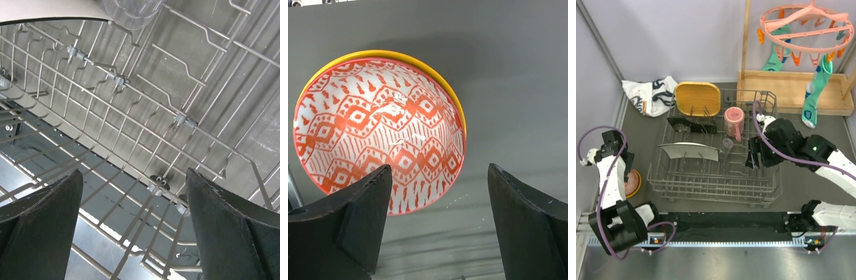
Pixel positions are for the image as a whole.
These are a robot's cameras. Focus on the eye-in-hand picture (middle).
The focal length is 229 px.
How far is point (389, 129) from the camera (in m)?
0.20
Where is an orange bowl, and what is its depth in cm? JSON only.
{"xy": [379, 131], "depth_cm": 19.9}
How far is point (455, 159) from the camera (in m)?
0.17
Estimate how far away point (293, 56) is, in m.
0.19
